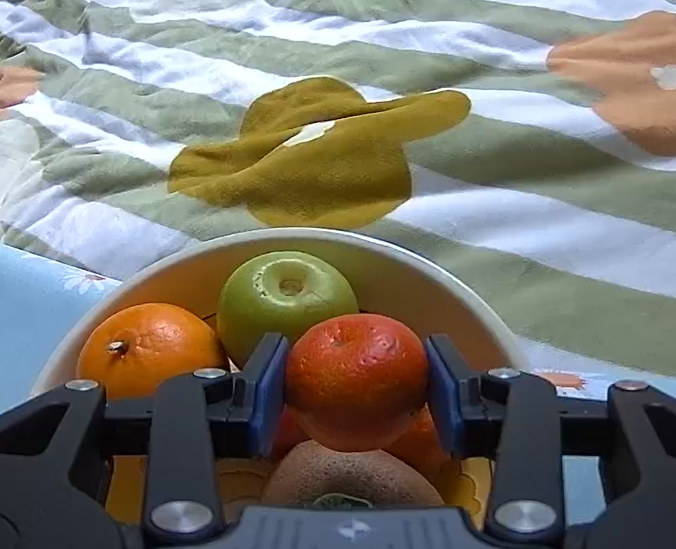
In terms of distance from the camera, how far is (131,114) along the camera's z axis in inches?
26.83

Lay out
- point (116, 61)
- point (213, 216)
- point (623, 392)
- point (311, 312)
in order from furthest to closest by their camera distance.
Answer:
point (116, 61) > point (213, 216) > point (311, 312) > point (623, 392)

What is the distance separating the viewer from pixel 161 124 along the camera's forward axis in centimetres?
66.0

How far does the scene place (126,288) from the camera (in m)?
0.238

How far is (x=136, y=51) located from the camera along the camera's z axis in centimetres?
76.0

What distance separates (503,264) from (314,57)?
374 millimetres

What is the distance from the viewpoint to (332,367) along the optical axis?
0.123 metres

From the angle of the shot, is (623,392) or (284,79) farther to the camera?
(284,79)

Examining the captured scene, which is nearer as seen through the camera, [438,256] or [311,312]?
[311,312]

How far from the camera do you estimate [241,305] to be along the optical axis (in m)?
0.206

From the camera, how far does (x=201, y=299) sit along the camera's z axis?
0.246 metres

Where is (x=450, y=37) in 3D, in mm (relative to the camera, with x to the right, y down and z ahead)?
(135, -283, 652)

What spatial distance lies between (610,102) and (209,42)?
520 millimetres

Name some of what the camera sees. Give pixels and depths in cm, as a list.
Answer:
- reddish mandarin (354, 381): 12.1 cm
- flowered striped duvet (422, 55): 64.1 cm

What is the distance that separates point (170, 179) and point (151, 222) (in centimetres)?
6.7

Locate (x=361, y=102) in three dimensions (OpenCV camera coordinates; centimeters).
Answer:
(2.6, -18.4, 61.1)

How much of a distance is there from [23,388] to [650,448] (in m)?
0.275

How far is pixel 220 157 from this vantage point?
60.2 centimetres
